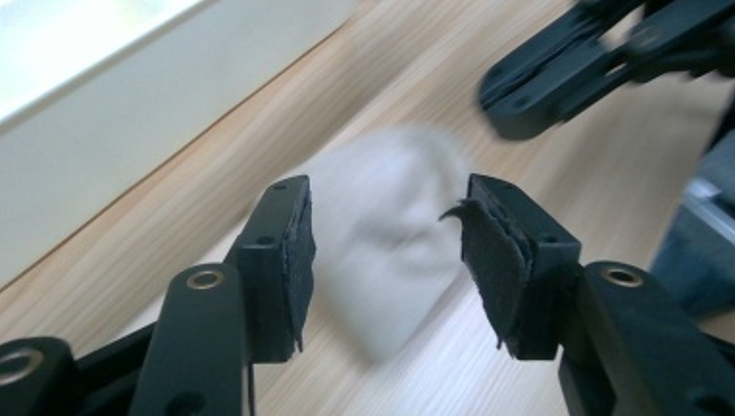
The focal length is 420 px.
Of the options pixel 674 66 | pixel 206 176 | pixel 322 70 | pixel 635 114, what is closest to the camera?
pixel 674 66

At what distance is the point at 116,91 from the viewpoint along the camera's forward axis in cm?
12.9

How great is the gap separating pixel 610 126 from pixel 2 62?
1.059ft

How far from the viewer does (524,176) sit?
0.226 m

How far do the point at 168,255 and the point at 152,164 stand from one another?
39 millimetres

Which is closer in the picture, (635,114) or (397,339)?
(397,339)

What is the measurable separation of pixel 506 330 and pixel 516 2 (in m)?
0.267

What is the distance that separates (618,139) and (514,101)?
0.507ft

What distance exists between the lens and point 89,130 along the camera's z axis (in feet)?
0.431

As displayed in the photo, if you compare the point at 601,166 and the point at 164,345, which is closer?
the point at 164,345

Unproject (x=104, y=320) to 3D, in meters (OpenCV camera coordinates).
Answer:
(-0.102, 0.044, 0.159)

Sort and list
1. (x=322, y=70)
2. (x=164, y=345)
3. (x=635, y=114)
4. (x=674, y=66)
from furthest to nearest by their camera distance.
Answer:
(x=635, y=114), (x=322, y=70), (x=674, y=66), (x=164, y=345)

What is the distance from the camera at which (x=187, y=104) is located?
6.55 inches

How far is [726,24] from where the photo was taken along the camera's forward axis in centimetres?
11.8

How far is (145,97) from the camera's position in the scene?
0.142m

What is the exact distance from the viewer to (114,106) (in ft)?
0.438

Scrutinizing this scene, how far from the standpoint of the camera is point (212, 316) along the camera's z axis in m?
0.064

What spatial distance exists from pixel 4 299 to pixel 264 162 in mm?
114

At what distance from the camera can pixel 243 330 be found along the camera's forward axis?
0.063m

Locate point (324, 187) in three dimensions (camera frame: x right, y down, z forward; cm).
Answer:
(-2.1, -1.0, 19.9)

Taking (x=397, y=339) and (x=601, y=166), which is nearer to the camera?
(x=397, y=339)

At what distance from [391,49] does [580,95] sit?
135mm

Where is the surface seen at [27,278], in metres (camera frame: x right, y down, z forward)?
(-0.133, 0.027, 0.159)
